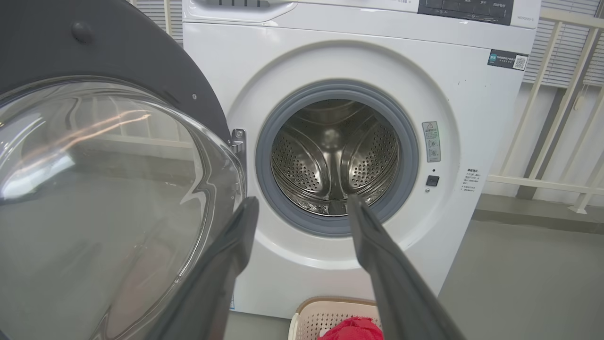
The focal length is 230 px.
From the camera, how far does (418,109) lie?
1.454ft

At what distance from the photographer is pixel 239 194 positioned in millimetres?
363

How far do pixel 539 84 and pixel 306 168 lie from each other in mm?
1394

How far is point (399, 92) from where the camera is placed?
435 mm

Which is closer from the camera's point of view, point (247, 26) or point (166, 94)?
point (166, 94)

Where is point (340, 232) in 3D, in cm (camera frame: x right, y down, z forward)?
(9.3, 12.1, 56.1)

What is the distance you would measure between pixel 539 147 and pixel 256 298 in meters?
1.83

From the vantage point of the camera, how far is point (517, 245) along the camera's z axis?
1156 millimetres

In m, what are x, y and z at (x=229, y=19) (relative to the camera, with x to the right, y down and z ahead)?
(-0.134, -0.299, 0.409)

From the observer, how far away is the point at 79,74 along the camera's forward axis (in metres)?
0.20

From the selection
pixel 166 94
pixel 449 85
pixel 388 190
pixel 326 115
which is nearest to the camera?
pixel 166 94

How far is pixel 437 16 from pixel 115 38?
462 mm

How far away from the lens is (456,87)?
40.5 centimetres

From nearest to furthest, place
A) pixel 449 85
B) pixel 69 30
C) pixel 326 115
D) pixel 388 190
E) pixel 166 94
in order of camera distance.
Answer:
pixel 69 30 → pixel 166 94 → pixel 449 85 → pixel 388 190 → pixel 326 115

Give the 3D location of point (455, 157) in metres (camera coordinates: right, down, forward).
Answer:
(0.309, -0.050, 0.459)

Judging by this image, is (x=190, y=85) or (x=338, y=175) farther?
(x=338, y=175)

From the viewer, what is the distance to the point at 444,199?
496 millimetres

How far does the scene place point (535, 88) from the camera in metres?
1.20

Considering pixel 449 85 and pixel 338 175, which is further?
pixel 338 175

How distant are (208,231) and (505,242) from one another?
148.1 cm

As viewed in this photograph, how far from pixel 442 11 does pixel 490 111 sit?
7.74 inches

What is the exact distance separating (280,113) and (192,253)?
307mm

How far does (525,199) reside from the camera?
1558 mm
